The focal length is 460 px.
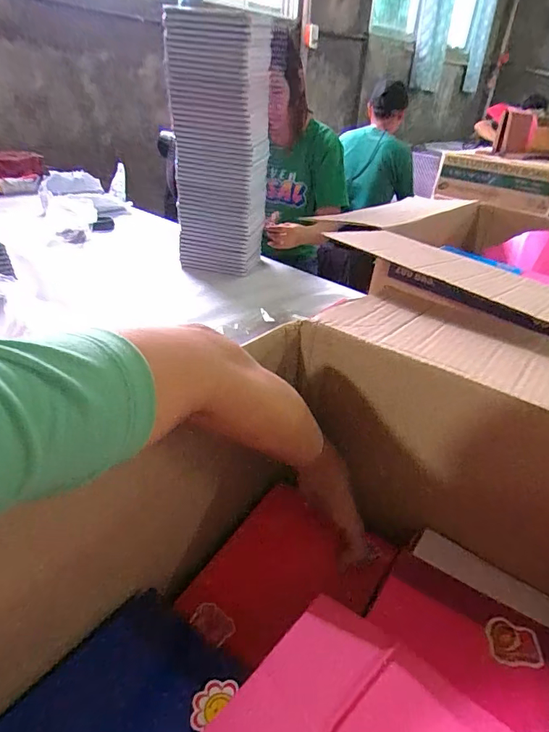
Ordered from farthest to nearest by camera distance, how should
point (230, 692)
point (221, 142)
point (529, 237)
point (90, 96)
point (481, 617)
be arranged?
point (90, 96)
point (221, 142)
point (529, 237)
point (481, 617)
point (230, 692)

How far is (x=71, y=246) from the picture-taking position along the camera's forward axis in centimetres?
135.0

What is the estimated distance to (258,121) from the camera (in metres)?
1.10

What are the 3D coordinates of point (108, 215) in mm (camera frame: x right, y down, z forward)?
(-523, -474, 1483)

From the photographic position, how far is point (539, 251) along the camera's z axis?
2.710 ft

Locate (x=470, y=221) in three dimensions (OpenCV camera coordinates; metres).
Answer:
(0.407, -0.299, 0.955)

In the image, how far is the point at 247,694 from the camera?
32.1 cm

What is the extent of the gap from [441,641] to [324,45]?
111.13 inches

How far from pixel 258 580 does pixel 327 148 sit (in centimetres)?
132.9

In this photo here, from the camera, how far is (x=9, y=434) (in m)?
0.18

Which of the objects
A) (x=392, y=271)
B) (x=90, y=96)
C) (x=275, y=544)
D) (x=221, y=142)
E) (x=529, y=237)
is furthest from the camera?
(x=90, y=96)

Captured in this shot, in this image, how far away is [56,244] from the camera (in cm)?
134.7

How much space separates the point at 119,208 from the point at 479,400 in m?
1.43

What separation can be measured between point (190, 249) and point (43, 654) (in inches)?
41.52

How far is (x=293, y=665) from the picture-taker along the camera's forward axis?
0.34 meters

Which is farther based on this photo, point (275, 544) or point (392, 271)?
point (392, 271)

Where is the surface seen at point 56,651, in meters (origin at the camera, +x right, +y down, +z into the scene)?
(-0.157, 0.205, 0.332)

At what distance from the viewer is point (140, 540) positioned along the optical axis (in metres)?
0.38

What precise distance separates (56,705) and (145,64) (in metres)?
2.38

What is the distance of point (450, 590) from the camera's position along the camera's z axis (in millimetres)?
399

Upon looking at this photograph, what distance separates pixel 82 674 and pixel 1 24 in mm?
2130

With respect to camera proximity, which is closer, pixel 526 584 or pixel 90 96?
pixel 526 584

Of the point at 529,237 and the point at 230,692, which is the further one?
the point at 529,237
